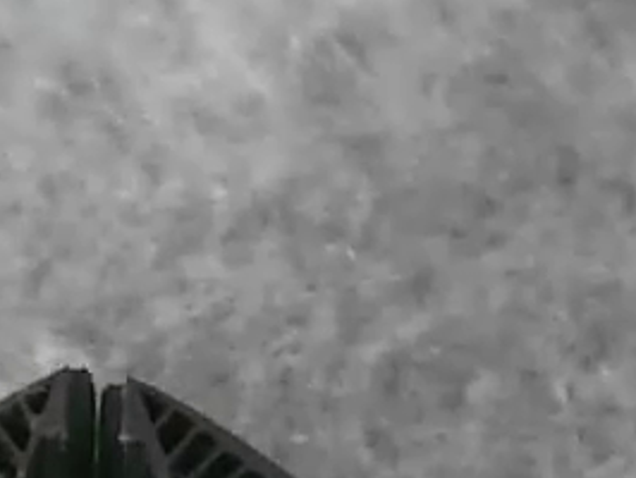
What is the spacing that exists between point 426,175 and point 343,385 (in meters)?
0.03

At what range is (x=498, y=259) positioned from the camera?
5.78 inches

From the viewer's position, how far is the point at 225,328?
0.463ft

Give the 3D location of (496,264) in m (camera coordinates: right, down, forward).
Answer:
(0.023, 0.003, 0.147)

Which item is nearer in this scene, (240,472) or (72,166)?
(240,472)

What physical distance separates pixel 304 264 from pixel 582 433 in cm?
4.2

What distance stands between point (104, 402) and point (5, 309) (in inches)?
0.96

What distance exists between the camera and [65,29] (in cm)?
14.5

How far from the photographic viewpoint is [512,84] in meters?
0.15

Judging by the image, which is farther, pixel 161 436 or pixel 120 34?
pixel 120 34

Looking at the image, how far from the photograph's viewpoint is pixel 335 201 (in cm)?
14.5

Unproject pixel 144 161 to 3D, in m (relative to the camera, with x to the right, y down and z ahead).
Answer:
(-0.023, -0.010, 0.143)

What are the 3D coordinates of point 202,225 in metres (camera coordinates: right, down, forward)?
(-0.015, -0.002, 0.143)

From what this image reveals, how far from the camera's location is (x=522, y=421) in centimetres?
14.4

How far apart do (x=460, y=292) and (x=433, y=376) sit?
1.2 centimetres

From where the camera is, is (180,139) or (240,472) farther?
(180,139)

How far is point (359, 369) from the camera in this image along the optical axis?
5.61 inches

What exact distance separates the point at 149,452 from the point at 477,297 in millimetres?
53

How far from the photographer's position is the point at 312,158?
0.15m

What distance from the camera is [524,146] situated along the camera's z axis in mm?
150
